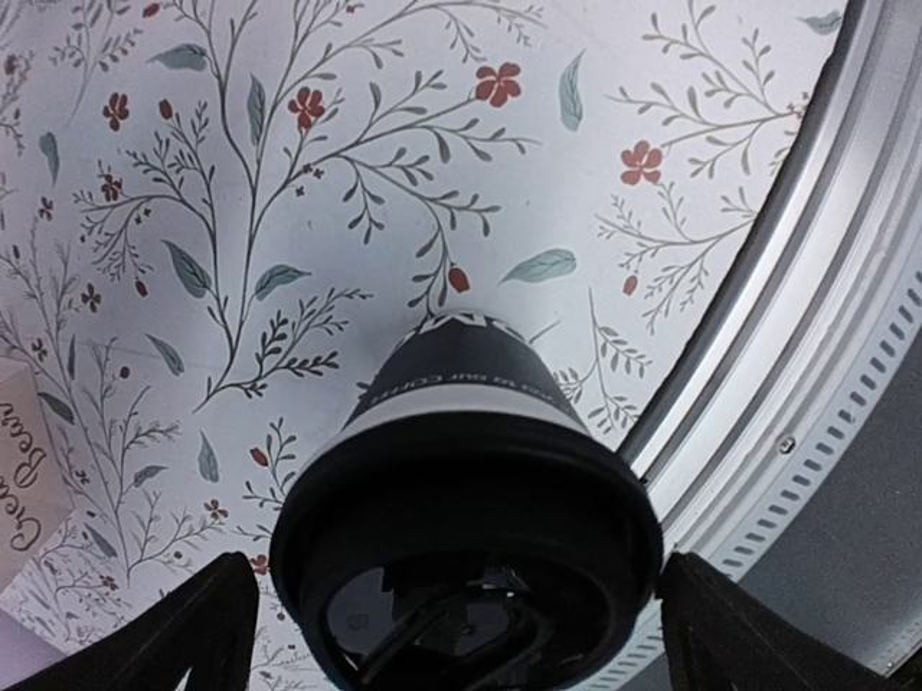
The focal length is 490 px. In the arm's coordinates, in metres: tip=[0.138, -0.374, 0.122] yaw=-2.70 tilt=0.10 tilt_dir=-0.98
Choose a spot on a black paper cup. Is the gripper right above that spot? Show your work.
Black paper cup: pixel (466, 543)
Where the gripper would land: (458, 586)
Offset right in the image ≈ 0.001 m
Offset up in the image ≈ 0.023 m
Image right, in the arm's axes = (cos(yaw), sin(yaw)) = (cos(-2.70), sin(-2.70)) = (-0.904, -0.427)
Image up, in the arm's axes = (-sin(yaw), cos(yaw)) = (0.427, -0.904)
Move = offset right × image right + offset up × image up = 0.001 × (-0.904, -0.427) + 0.023 × (0.427, -0.904) = (0.009, -0.021) m
New position = tip + move = (0.138, -0.374) + (0.009, -0.021) = (0.147, -0.395) m
Length of the move = √(0.009² + (-0.021)²) = 0.023 m
Lined up (within 0.02 m)? 0.023 ≥ 0.02, so no
